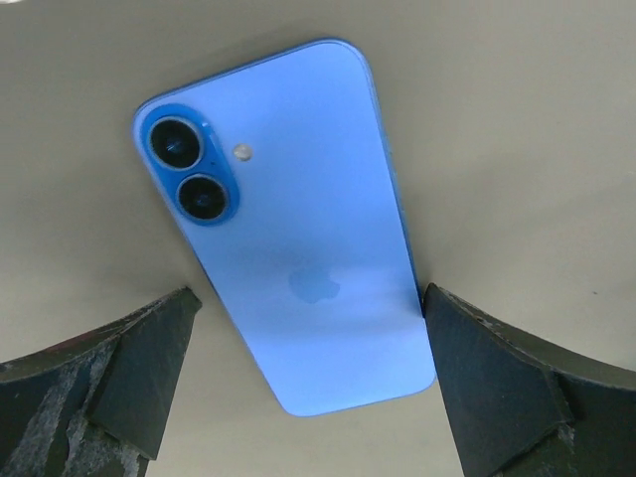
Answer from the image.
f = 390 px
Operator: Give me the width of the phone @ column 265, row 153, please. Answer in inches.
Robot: It measures about 2.8 inches.
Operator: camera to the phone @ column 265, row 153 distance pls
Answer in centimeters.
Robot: About 11.7 centimeters from the camera.
